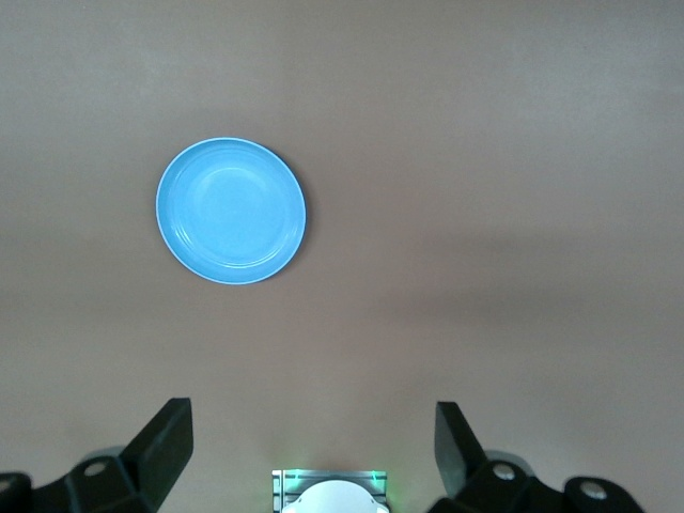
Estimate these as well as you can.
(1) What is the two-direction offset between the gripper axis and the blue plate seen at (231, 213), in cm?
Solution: left: 14.1 cm, then up: 7.4 cm
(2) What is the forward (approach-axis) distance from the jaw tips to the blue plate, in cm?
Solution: roughly 41.7 cm
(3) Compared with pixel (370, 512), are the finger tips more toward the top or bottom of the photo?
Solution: top
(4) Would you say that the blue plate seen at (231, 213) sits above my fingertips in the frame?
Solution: yes
